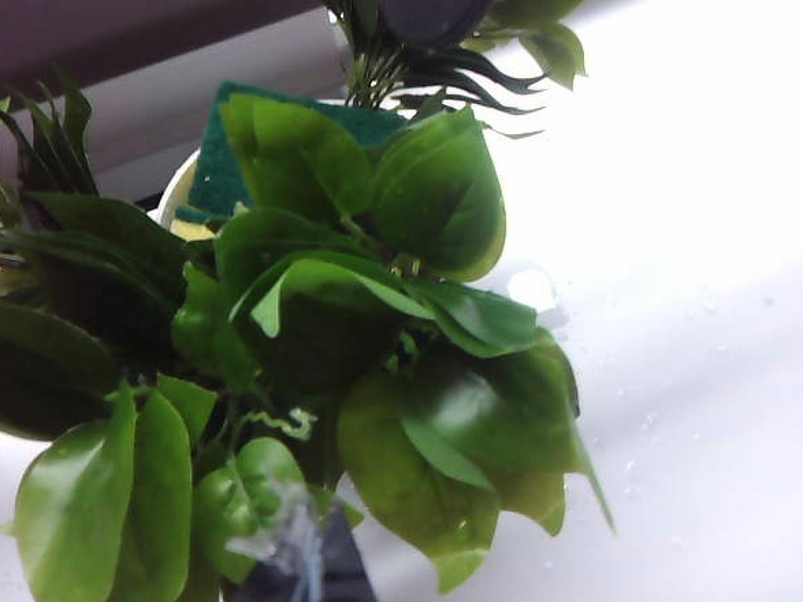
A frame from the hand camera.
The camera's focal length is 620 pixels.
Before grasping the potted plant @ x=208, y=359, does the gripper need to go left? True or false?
True.

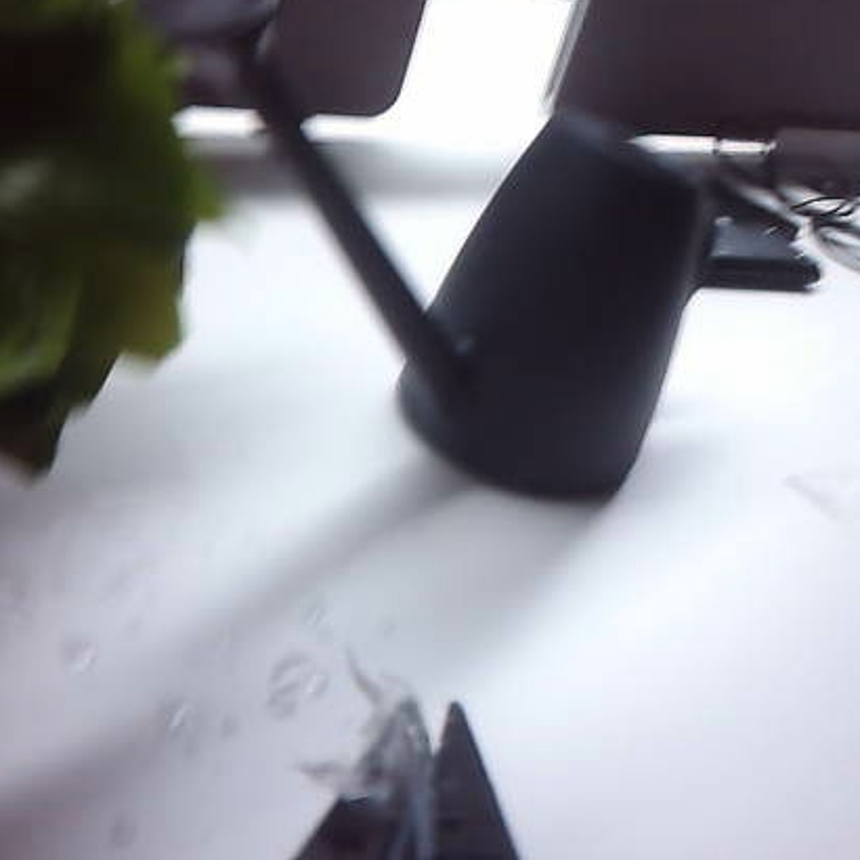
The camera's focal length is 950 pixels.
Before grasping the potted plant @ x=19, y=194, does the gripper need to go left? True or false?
True.

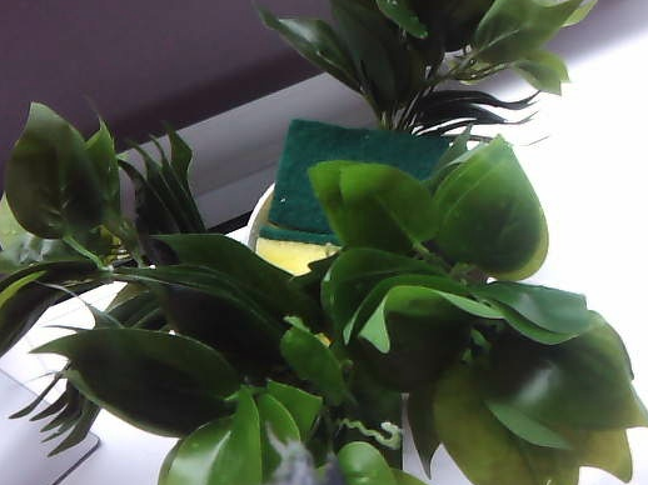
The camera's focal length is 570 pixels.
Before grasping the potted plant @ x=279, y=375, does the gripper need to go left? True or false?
True.

